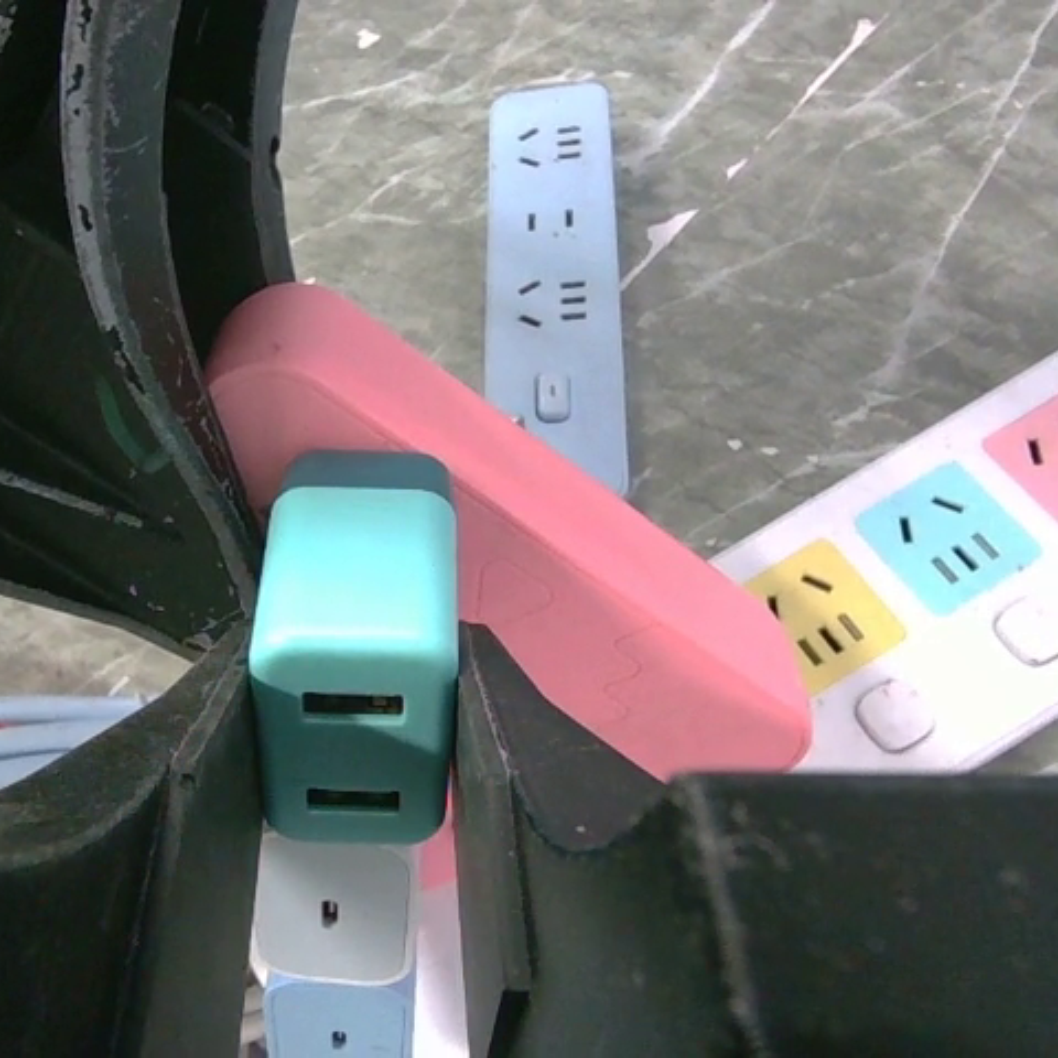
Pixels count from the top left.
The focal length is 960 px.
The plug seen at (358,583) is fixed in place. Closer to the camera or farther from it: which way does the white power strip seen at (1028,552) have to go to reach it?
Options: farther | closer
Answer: closer
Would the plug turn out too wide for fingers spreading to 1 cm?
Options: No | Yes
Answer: Yes
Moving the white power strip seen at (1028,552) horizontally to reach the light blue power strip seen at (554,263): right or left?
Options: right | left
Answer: left
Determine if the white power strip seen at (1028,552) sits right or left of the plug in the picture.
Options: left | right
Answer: right
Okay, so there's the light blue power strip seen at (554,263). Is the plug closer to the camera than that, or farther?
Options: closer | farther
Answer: closer
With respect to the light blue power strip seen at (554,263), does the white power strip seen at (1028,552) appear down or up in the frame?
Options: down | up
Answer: down
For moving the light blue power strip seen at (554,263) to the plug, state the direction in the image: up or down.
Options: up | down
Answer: down
